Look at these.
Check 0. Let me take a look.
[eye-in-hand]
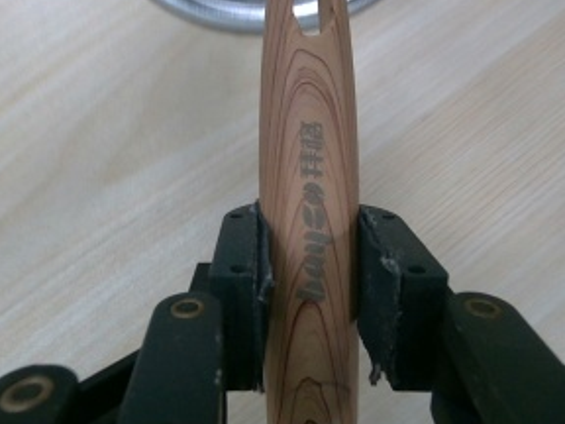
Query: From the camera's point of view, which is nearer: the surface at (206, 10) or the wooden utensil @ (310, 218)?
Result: wooden utensil @ (310, 218)
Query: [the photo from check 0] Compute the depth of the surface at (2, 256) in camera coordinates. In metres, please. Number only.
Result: 0.168
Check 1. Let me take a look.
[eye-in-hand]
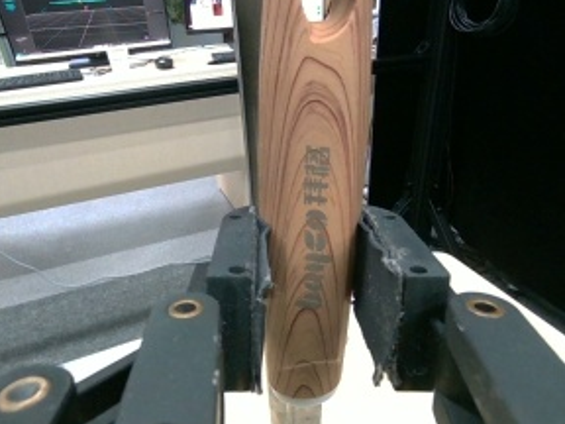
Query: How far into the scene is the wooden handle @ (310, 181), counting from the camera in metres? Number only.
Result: 0.096
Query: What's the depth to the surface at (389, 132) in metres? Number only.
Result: 1.491
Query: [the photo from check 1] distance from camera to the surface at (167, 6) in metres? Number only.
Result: 1.852
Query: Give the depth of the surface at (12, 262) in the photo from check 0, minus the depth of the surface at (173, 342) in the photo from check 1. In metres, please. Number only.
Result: 0.103
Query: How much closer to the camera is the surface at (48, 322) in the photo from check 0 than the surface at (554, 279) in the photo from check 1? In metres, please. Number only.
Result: 1.031
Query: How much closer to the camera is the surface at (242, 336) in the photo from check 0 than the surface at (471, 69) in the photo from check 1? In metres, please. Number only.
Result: 1.234
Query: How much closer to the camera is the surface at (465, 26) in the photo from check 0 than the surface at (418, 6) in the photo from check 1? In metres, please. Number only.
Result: 1.119
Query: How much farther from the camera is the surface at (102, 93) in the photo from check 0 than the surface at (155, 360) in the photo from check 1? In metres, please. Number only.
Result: 0.120
